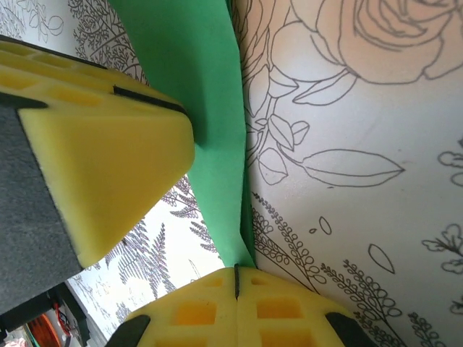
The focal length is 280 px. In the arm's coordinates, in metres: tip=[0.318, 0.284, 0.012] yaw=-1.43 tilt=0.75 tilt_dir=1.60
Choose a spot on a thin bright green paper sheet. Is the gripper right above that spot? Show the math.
Thin bright green paper sheet: pixel (184, 41)
Spot straight below the gripper: (242, 276)
Gap right in the image ~ -0.015 m
Gap up in the image ~ 0.073 m
Image right, in the arm's axes = (cos(yaw), sin(yaw)) = (cos(-1.43), sin(-1.43)) = (0.140, -0.990)
Image up, in the arm's axes = (-sin(yaw), cos(yaw)) = (0.990, 0.140)
Move = gap right * image right + gap up * image up = -0.015 * (0.140, -0.990) + 0.073 * (0.990, 0.140) = (0.070, 0.025) m
Target = tip + move = (0.318, 0.284) + (0.070, 0.025) = (0.388, 0.309) m
Length of the move = sqrt(0.070**2 + 0.025**2) = 0.074 m
Lined up (within 0.02 m)? 0.074 >= 0.02, so no
